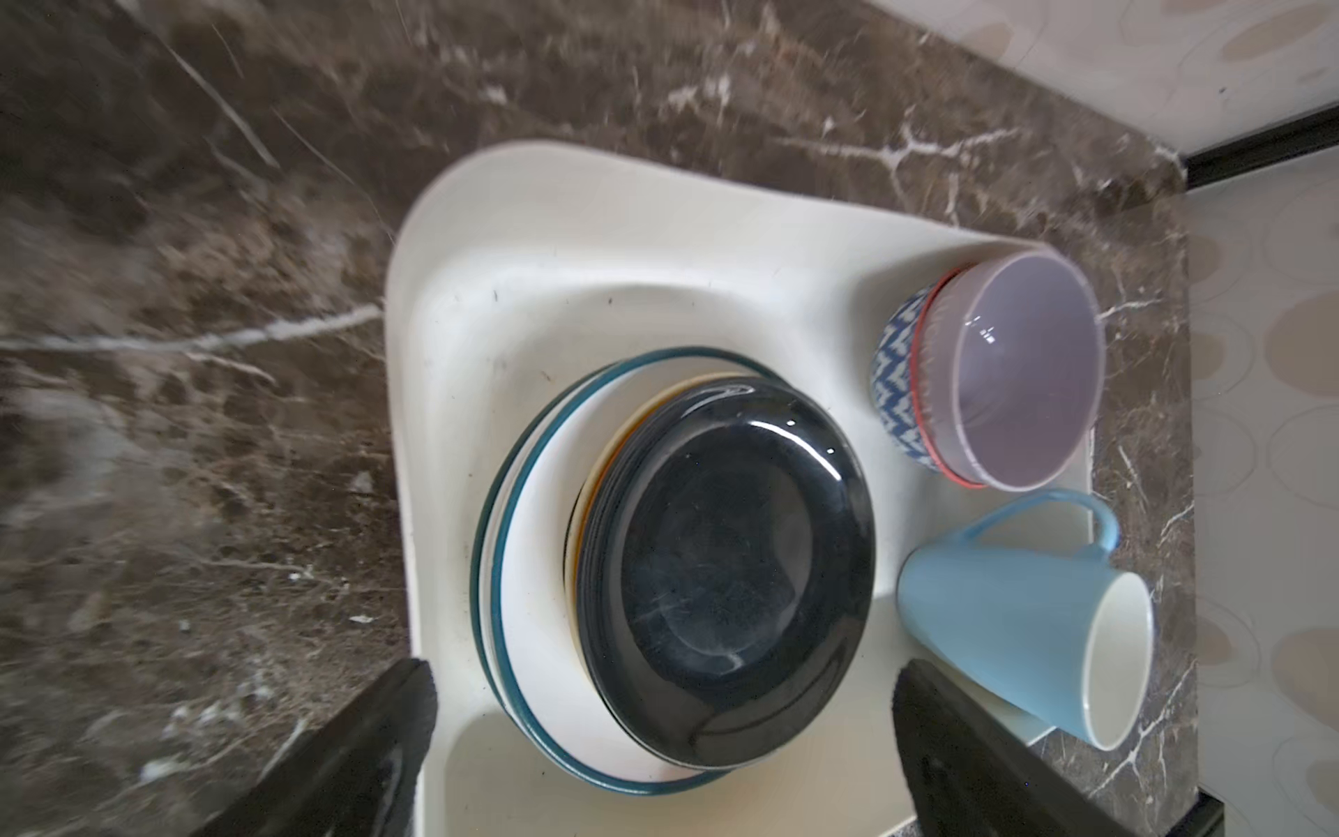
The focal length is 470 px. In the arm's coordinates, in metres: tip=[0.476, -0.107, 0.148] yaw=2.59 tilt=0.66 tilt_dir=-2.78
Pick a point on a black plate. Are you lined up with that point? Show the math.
Black plate: pixel (724, 572)
Going straight down, the gripper lands at: (546, 566)
Error right in the image ~ 0.074 m
Error up in the image ~ -0.008 m
Image right, in the arm's axes = (cos(yaw), sin(yaw)) = (cos(2.59), sin(2.59)) = (-0.852, 0.524)
Image up, in the arm's axes = (-sin(yaw), cos(yaw)) = (-0.524, -0.852)
Move = error right * image right + error up * image up = 0.074 * (-0.852, 0.524) + (-0.008) * (-0.524, -0.852) = (-0.059, 0.046) m
Goal = tip + move = (0.476, -0.107) + (-0.059, 0.046) = (0.417, -0.061) m
Length of the move = sqrt((-0.059)**2 + 0.046**2) = 0.075 m
Lined up (within 0.02 m)? 0.075 >= 0.02, so no
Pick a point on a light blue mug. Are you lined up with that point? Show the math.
Light blue mug: pixel (1006, 623)
Going straight down, the gripper lands at: (546, 566)
Error right in the image ~ 0.234 m
Error up in the image ~ -0.046 m
Image right, in the arm's axes = (cos(yaw), sin(yaw)) = (cos(2.59), sin(2.59)) = (-0.852, 0.524)
Image up, in the arm's axes = (-sin(yaw), cos(yaw)) = (-0.524, -0.852)
Move = error right * image right + error up * image up = 0.234 * (-0.852, 0.524) + (-0.046) * (-0.524, -0.852) = (-0.175, 0.162) m
Goal = tip + move = (0.476, -0.107) + (-0.175, 0.162) = (0.301, 0.055) m
Length of the move = sqrt((-0.175)**2 + 0.162**2) = 0.238 m
Lined up (within 0.02 m)? 0.238 >= 0.02, so no
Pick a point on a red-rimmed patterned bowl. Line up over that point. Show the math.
Red-rimmed patterned bowl: pixel (893, 377)
Going straight down, the gripper lands at: (546, 566)
Error right in the image ~ 0.180 m
Error up in the image ~ 0.076 m
Image right, in the arm's axes = (cos(yaw), sin(yaw)) = (cos(2.59), sin(2.59)) = (-0.852, 0.524)
Image up, in the arm's axes = (-sin(yaw), cos(yaw)) = (-0.524, -0.852)
Move = error right * image right + error up * image up = 0.180 * (-0.852, 0.524) + 0.076 * (-0.524, -0.852) = (-0.193, 0.030) m
Goal = tip + move = (0.476, -0.107) + (-0.193, 0.030) = (0.283, -0.077) m
Length of the move = sqrt((-0.193)**2 + 0.030**2) = 0.195 m
Lined up to begin with (within 0.02 m)? 0.195 >= 0.02, so no
